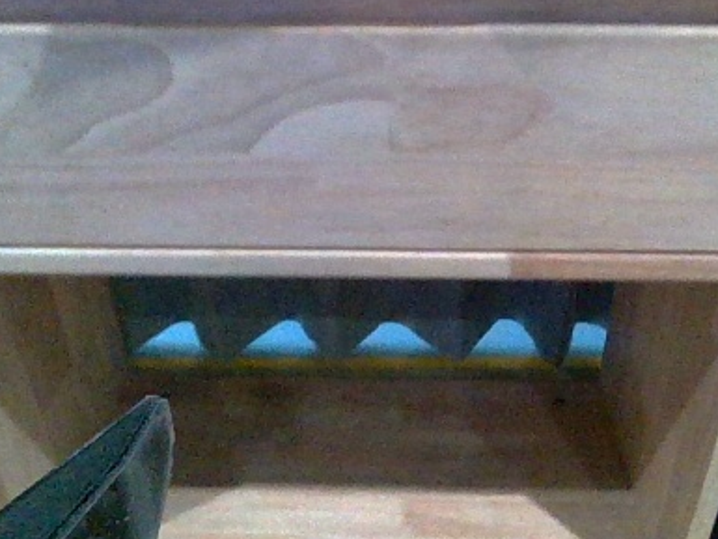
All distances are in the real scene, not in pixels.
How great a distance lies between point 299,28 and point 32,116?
16.1 centimetres

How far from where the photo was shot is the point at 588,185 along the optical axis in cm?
41.4

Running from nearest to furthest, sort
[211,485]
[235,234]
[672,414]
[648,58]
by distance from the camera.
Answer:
1. [648,58]
2. [235,234]
3. [672,414]
4. [211,485]

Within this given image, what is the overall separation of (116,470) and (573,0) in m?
0.345

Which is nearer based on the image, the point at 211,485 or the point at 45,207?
the point at 45,207

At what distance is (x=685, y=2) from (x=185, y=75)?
26.0cm

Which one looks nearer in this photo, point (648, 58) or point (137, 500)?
point (137, 500)

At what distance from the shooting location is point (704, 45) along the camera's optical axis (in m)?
0.367

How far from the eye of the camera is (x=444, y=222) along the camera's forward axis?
1.431 feet

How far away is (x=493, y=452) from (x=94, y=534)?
27.65 inches

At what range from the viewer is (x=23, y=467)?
64.4 centimetres

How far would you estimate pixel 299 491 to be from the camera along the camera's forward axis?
72.2 centimetres

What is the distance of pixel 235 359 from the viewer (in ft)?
2.907

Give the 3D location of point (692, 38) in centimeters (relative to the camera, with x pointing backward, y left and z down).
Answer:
(-36.6, -17.1, -11.8)

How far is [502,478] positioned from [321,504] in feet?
0.577

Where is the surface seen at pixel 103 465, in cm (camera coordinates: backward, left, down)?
(-8.6, 2.9, 2.2)

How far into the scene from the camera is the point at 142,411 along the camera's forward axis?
0.317 ft

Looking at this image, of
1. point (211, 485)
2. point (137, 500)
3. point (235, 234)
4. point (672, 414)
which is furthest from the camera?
point (211, 485)

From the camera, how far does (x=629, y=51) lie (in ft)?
1.215

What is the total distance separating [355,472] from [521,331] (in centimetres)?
26.6

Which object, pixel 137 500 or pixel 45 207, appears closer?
pixel 137 500

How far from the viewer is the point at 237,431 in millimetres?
795

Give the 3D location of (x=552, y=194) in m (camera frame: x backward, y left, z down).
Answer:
(-0.419, -0.112, -0.043)
